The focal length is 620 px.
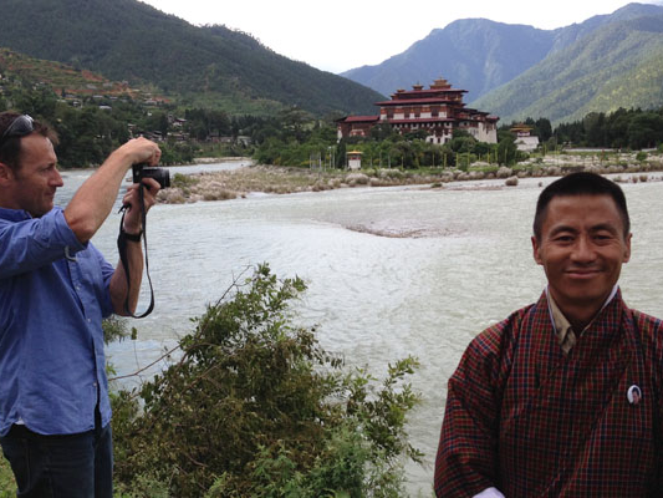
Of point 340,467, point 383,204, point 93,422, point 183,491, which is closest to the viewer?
point 93,422

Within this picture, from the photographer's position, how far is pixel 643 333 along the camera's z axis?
1277 mm

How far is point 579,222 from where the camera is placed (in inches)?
53.2

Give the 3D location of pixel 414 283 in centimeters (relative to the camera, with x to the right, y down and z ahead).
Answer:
(131, 54, 997)

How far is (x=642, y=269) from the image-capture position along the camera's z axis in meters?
10.5

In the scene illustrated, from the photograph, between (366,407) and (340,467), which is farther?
(366,407)

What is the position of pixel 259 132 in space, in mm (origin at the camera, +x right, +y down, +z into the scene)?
(-8801, -14136, 75386)

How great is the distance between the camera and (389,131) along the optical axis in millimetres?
54502

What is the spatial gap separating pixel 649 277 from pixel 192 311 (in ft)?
23.0

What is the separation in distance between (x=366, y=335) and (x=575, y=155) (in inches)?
1887

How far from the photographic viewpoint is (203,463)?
11.0 ft

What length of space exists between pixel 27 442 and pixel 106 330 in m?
5.05

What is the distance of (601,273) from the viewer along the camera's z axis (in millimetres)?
1311

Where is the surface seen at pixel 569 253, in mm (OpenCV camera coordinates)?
(496, 9, 1335)

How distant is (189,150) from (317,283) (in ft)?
196

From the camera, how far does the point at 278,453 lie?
10.6ft

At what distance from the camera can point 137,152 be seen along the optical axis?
148 cm

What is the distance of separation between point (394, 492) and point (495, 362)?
72.7 inches

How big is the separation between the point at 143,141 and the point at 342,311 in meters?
6.93

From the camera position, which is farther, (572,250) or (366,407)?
(366,407)

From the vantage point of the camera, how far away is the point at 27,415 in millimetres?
1412

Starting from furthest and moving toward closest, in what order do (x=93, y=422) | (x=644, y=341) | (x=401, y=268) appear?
(x=401, y=268) → (x=93, y=422) → (x=644, y=341)

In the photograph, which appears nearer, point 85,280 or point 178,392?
point 85,280
